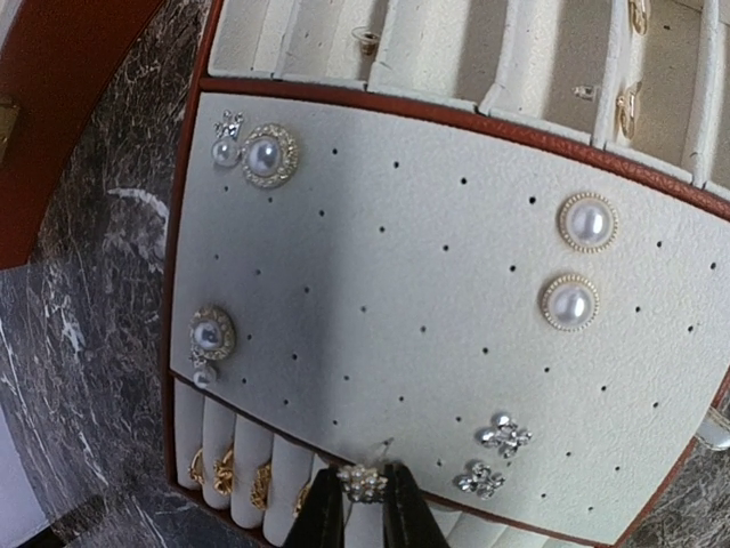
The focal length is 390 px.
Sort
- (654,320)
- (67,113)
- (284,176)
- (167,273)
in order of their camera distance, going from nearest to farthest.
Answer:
(654,320) < (284,176) < (167,273) < (67,113)

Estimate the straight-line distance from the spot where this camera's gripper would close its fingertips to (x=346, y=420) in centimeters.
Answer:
1.8

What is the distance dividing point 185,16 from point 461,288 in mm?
140

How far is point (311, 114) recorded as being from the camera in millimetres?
84

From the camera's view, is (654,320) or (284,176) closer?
(654,320)

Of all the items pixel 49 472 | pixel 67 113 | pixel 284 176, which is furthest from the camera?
pixel 49 472

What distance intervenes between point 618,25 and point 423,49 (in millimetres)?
48

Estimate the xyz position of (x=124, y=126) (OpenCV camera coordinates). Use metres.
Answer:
(-0.098, -0.064, 0.138)

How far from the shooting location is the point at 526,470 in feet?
0.263

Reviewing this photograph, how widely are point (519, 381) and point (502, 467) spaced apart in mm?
24

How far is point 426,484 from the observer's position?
0.091 m

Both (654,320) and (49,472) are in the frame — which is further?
(49,472)

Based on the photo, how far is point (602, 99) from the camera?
0.063 meters

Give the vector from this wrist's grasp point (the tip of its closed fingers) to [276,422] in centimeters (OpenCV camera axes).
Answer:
(-2.5, -1.2, 1.3)

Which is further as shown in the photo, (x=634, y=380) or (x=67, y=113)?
(x=67, y=113)

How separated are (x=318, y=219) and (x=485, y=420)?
6.0 centimetres

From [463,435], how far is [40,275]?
24.9 centimetres

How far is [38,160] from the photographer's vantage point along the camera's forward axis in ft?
0.462

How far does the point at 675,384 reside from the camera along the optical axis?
64 mm

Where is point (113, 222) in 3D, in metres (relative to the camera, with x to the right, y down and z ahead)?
(-0.107, -0.024, 0.150)

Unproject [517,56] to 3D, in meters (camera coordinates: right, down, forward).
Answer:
(0.036, -0.048, 0.072)

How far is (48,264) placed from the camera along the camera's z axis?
183 mm

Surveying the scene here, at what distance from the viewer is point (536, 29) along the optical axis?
7.5 centimetres

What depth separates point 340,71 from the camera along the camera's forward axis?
9.7 centimetres

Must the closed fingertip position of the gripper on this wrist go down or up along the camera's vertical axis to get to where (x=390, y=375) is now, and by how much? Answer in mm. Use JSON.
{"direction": "up", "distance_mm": 31}

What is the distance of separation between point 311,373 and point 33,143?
165 millimetres

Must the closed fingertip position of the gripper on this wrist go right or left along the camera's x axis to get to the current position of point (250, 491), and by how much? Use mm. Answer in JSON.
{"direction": "left", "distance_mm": 39}
